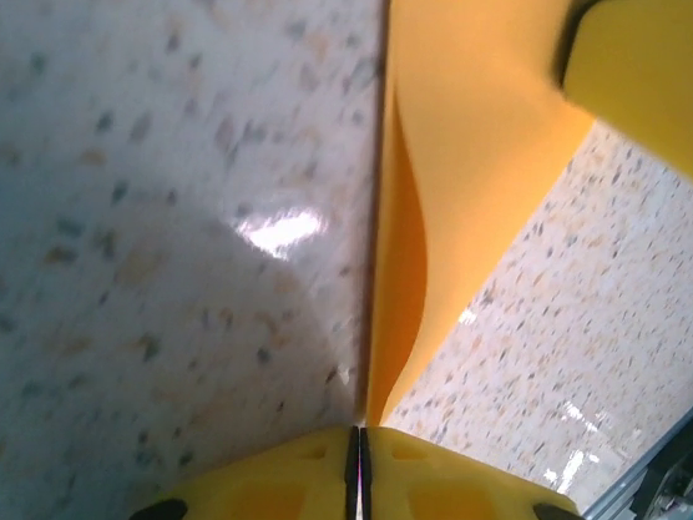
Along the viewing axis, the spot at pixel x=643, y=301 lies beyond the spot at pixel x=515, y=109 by 3.2 in.
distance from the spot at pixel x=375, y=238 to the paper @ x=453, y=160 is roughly 0.7 in
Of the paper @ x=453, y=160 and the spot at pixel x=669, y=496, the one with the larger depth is the spot at pixel x=669, y=496.
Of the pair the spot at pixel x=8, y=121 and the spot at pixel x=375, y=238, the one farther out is the spot at pixel x=375, y=238.
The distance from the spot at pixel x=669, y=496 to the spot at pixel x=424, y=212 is 14.3 in.
